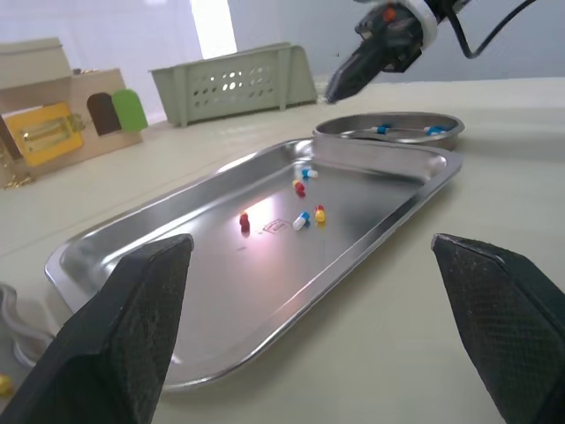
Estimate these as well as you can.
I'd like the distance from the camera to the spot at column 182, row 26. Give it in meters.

1.008 m.

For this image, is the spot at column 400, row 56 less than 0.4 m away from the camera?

Yes.

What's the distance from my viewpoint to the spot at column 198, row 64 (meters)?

0.651 m.

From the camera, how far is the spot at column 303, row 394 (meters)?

0.148 m.

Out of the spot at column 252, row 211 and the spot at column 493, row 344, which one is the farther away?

The spot at column 252, row 211.

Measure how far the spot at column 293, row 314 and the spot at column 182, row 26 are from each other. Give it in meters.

1.085 m.

